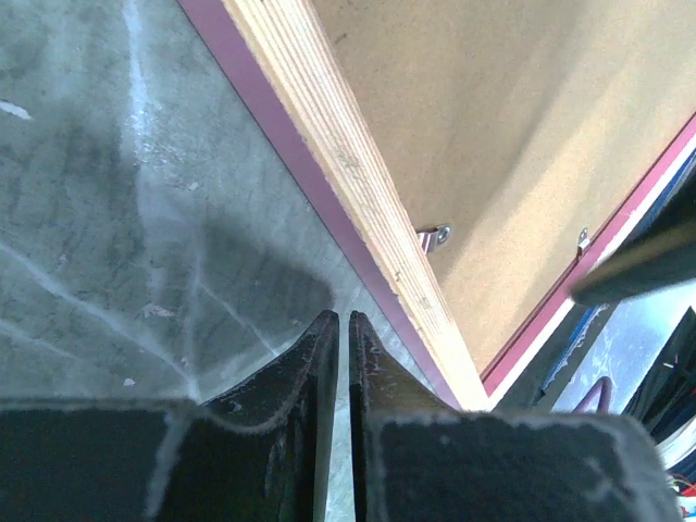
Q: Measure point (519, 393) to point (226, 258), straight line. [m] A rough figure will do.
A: 0.27 metres
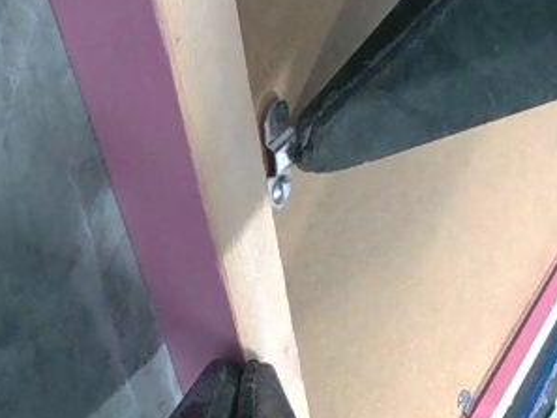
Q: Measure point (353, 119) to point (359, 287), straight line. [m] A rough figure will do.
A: 0.07 metres
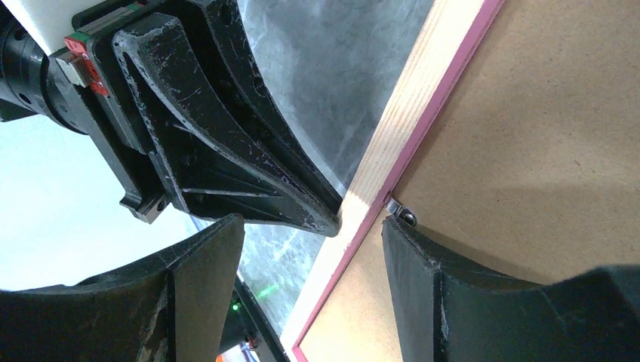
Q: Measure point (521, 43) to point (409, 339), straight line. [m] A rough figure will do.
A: 0.09 metres
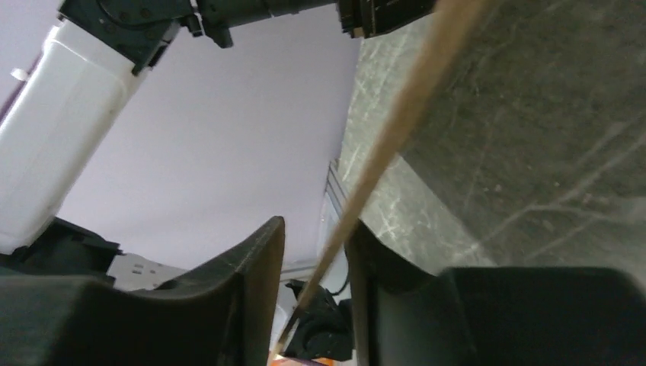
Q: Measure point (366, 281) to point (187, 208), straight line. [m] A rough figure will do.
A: 0.58 metres
